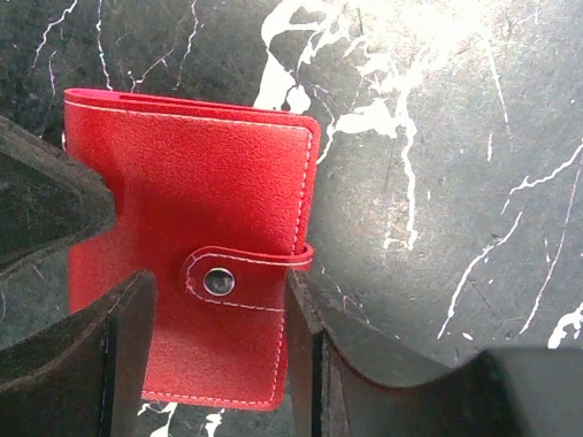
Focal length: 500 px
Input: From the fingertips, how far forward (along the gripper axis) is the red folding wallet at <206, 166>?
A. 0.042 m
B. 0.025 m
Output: B
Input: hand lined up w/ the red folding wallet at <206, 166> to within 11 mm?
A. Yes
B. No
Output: B
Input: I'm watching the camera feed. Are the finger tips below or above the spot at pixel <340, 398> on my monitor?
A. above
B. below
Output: A
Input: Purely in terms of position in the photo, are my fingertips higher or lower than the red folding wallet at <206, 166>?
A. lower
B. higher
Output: A
